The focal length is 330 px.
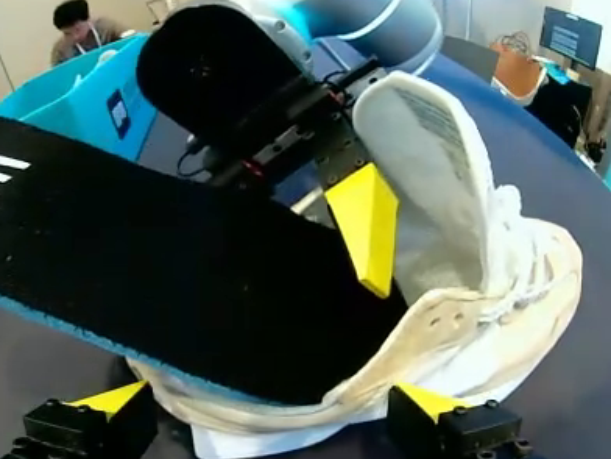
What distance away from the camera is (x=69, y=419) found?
0.180 feet

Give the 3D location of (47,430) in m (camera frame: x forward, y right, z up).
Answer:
(0.048, -0.060, -0.046)

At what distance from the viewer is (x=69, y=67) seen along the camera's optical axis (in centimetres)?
46.8

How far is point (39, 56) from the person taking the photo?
1.533m

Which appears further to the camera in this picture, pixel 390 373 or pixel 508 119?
pixel 508 119

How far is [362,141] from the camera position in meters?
0.129

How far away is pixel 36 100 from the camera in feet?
1.573

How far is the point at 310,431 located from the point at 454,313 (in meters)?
0.102

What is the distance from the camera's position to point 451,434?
0.196 feet

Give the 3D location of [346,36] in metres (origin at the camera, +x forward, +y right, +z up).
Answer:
(0.243, 0.038, 0.162)

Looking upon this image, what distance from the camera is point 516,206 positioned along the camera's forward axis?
0.153 metres

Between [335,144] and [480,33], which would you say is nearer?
[335,144]

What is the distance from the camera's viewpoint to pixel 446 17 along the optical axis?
1.620 metres

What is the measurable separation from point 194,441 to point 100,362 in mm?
102

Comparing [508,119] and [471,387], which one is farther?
[508,119]

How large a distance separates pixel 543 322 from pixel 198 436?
0.201 meters

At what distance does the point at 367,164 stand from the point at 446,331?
68 millimetres
